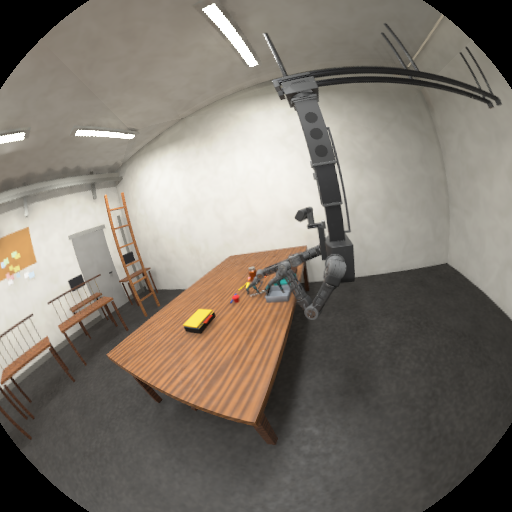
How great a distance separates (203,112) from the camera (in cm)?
284.7

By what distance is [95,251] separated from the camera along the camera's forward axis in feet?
11.907

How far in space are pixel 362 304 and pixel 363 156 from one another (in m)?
2.323

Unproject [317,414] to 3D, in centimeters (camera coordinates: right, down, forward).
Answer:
(49.9, 128.6, 104.4)

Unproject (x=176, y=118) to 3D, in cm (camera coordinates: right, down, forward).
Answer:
(-169.4, -292.9, 290.1)

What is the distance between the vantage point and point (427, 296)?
180.5 centimetres

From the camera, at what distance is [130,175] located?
12.954 feet

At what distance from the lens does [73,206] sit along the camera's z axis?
297.7 cm

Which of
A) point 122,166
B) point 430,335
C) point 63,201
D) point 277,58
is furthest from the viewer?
point 122,166

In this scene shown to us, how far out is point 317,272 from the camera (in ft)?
10.707

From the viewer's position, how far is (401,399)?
2.737 feet

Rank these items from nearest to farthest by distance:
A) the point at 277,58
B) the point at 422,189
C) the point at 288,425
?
the point at 277,58, the point at 288,425, the point at 422,189

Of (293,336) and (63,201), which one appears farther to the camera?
(63,201)

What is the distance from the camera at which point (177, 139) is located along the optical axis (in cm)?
321.2

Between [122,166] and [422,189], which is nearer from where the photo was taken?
[422,189]

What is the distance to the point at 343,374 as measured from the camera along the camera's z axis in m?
1.352

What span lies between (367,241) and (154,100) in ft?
14.623

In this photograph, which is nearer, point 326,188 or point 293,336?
point 326,188

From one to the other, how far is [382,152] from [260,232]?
8.667 feet

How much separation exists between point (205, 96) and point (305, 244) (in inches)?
133.73

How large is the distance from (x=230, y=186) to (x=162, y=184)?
5.938 ft

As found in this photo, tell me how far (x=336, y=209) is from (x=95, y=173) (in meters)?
6.078

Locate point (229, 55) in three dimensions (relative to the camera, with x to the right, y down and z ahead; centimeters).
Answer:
(-37.5, -283.9, 146.6)
